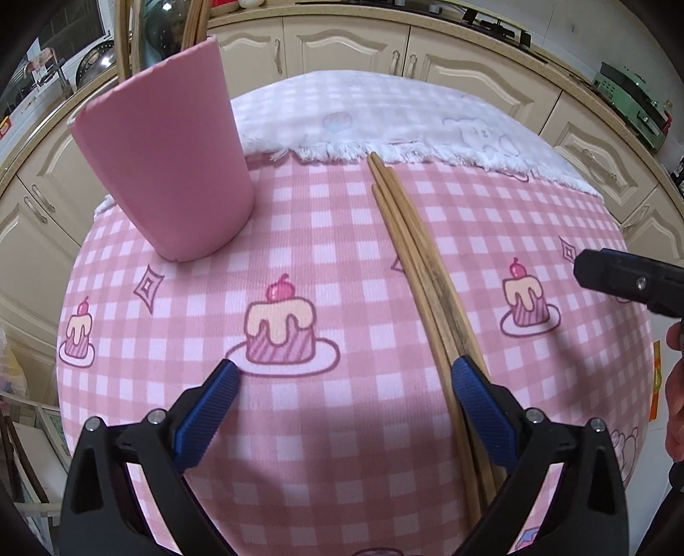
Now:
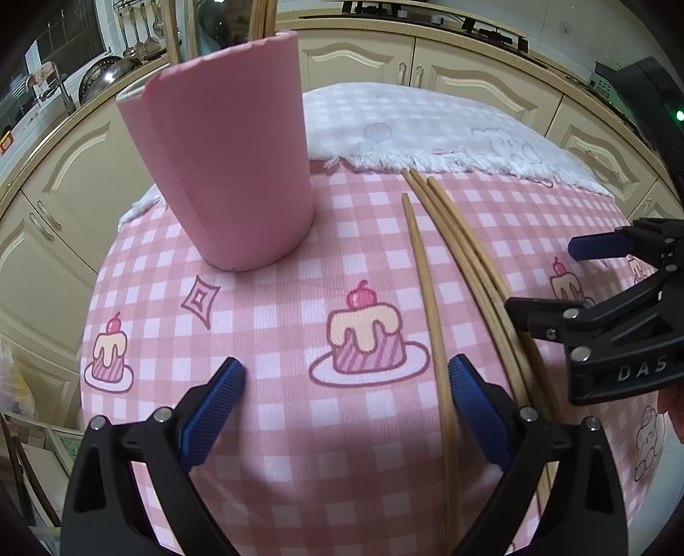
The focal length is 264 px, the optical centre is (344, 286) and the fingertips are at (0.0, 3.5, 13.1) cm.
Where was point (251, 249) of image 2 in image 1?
[188, 242]
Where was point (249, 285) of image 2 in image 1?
[187, 275]
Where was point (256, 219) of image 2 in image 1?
[188, 215]
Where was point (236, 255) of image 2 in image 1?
[175, 248]
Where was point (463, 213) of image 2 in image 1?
[412, 206]
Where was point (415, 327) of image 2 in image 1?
[329, 324]
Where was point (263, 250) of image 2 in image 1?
[198, 243]
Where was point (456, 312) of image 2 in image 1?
[377, 312]
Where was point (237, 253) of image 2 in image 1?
[176, 246]
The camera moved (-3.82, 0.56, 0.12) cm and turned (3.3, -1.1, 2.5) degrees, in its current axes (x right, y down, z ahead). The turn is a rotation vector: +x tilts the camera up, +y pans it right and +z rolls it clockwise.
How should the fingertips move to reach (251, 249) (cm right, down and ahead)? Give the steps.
Same point in image 1: (188, 242)
Lens distortion: too large to triangulate
Depth by eye ≈ 12.5 cm
Right of the camera ≈ -4.6 cm
Down from the camera ≈ -1.8 cm
Offset = (right, down, depth) - fingertips = (-4.6, -1.8, 12.5) - (0.0, 3.5, 13.1) = (-4.6, -5.3, -0.6) cm
Between the fingers? no
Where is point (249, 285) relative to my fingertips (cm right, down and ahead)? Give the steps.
Same point in image 1: (187, 275)
Lens distortion: too large to triangulate
Depth by eye ≈ 13.4 cm
Right of the camera ≈ -5.1 cm
Down from the camera ≈ 0.0 cm
Offset = (right, down, depth) - fingertips = (-5.1, 0.0, 13.4) - (0.0, 3.5, 13.1) = (-5.1, -3.5, 0.3) cm
Between the fingers? no
